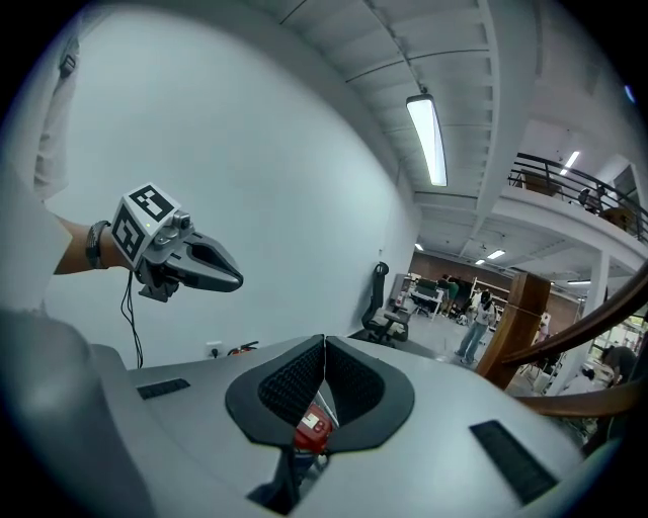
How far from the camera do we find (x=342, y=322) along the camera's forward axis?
5.559 ft

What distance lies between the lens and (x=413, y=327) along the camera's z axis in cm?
321.0

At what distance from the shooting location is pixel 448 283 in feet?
16.00

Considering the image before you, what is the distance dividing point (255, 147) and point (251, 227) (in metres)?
0.42

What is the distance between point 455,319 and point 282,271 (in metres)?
7.02

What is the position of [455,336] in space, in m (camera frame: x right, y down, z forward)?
(3.564, 2.111, 3.212)

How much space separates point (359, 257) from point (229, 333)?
131.7 cm

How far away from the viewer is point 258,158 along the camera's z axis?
66.7 centimetres

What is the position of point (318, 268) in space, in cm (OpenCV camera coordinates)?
(-5.5, 6.9, 118.8)

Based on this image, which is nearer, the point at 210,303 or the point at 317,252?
the point at 210,303

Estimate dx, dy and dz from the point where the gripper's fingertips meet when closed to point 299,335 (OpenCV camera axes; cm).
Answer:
(-21.8, 59.5, 112.0)

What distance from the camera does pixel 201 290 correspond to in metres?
0.63

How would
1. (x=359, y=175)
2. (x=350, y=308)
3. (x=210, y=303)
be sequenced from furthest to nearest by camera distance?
1. (x=350, y=308)
2. (x=359, y=175)
3. (x=210, y=303)

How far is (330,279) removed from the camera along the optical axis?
1.32 m

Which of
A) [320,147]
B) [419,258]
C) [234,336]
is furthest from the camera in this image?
[419,258]

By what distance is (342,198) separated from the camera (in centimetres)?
117.6

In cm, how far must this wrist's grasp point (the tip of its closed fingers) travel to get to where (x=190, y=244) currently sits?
21.1

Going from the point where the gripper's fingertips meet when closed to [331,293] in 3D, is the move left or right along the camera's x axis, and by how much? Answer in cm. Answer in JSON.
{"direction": "right", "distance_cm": 6.3}

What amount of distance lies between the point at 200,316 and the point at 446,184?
2.43 meters

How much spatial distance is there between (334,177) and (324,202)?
0.22m

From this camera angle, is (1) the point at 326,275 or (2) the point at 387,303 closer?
(1) the point at 326,275

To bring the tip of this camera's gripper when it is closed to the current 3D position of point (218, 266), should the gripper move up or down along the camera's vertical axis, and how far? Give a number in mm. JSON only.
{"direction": "up", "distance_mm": 43}

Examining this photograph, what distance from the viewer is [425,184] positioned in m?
2.10

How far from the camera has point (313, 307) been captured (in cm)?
125.9

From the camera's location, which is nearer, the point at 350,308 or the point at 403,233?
the point at 350,308

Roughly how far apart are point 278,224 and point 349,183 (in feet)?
2.33

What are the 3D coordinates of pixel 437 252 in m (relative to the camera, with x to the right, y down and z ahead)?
(4.488, -0.295, 5.334)
